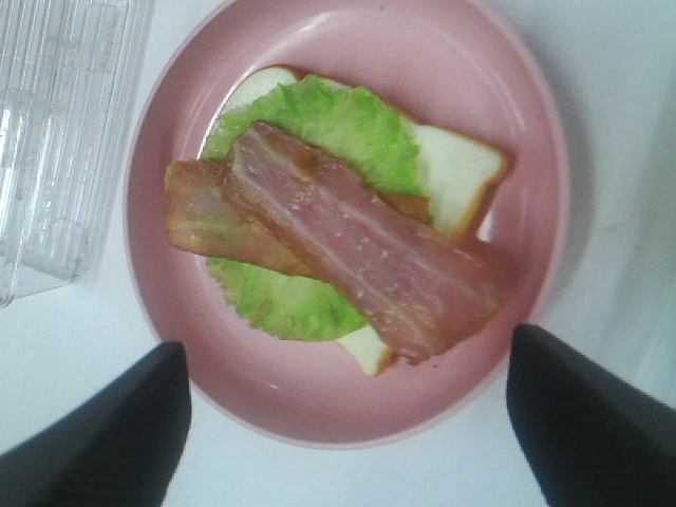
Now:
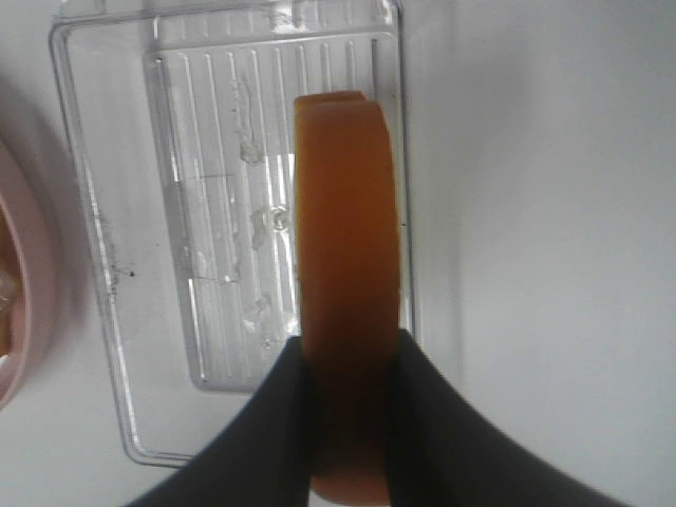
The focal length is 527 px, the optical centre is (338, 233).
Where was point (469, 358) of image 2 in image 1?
out of view
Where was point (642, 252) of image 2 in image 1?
out of view
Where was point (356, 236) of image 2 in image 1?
moved
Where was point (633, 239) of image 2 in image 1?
out of view
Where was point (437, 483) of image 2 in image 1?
on the gripper
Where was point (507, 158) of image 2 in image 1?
out of view
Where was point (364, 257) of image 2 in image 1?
moved
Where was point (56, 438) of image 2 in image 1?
[386, 487]
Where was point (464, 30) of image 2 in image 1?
out of view
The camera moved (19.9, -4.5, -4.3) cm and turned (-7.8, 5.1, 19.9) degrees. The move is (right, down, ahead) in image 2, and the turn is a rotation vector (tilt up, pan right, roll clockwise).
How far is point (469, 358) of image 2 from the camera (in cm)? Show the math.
Same point in image 1: out of view, so can't triangulate
Estimated depth ≈ 24.8 cm
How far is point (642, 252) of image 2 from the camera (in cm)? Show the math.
Same point in image 1: out of view, so can't triangulate
Estimated depth ≈ 22.2 cm
